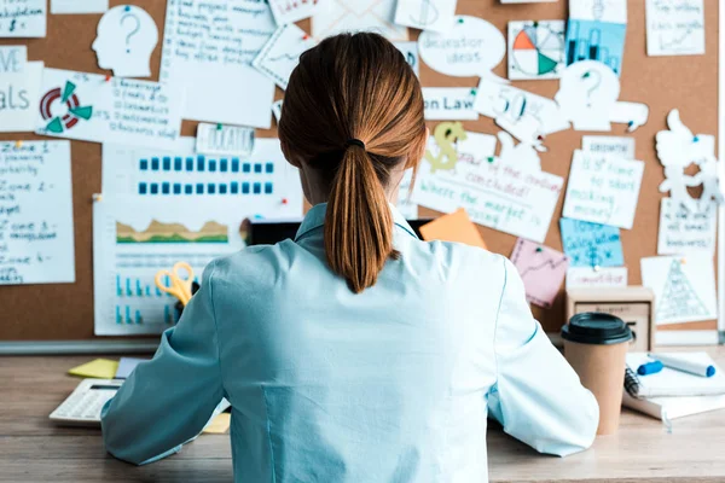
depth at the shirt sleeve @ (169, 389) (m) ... 1.38
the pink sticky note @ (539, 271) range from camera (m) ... 1.85
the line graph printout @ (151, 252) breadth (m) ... 0.24
